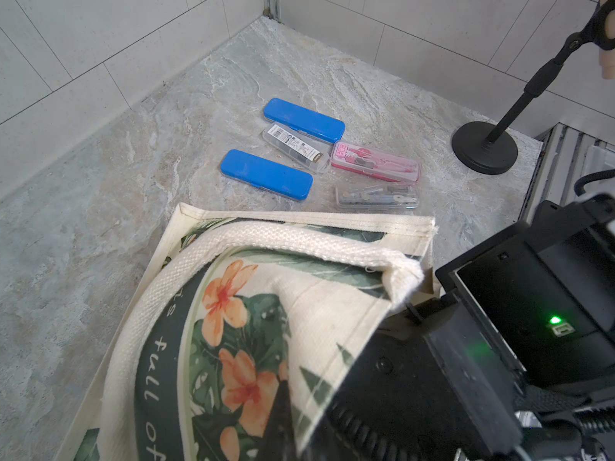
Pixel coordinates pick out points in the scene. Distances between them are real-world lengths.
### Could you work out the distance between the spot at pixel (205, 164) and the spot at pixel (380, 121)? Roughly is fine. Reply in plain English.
Approximately 35 cm.

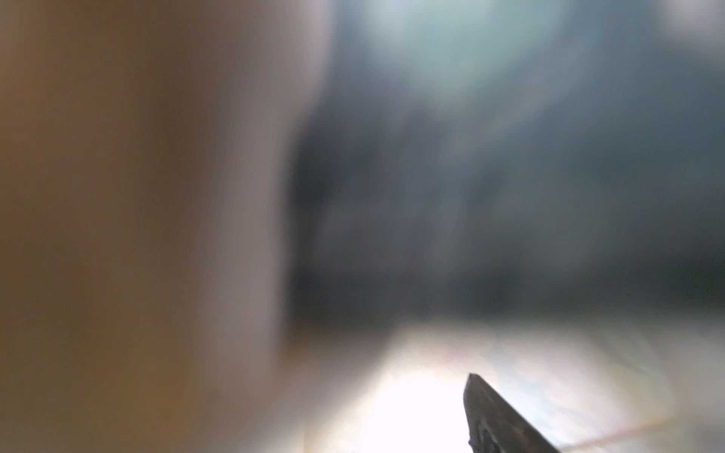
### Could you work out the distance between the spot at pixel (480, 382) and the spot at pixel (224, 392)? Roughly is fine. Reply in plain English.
Approximately 17 cm.

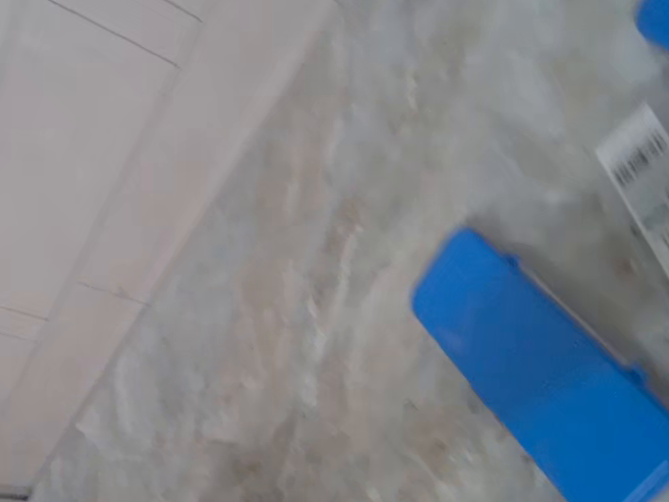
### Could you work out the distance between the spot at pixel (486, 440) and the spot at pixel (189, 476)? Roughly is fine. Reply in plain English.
Approximately 31 cm.

